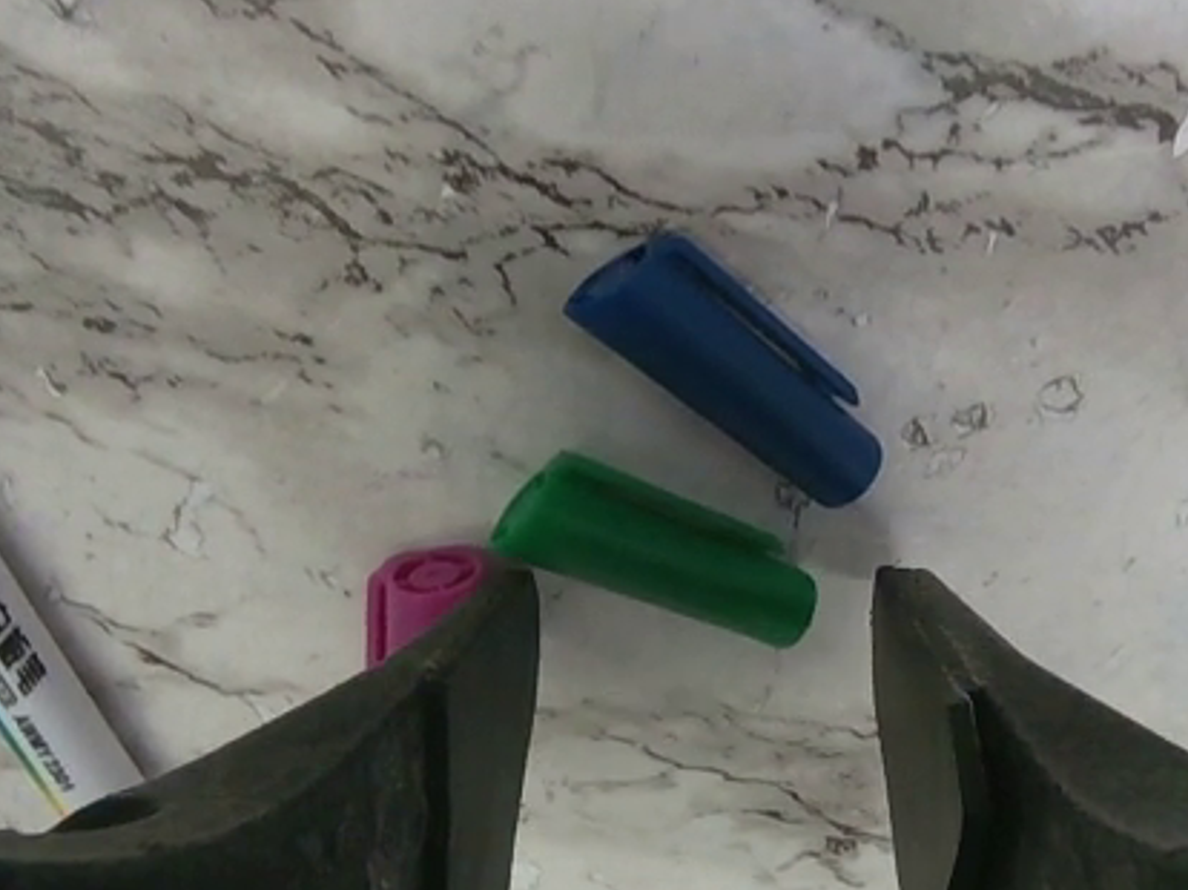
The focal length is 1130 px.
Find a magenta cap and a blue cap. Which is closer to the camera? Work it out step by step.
Magenta cap: at (417, 587), depth ≈ 14.4 cm
Blue cap: at (667, 305), depth ≈ 12.3 cm
Compare the depths: 12.3 < 14.4
Closer: blue cap
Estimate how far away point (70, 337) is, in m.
0.126
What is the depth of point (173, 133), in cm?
11.7
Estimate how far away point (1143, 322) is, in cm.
14.1
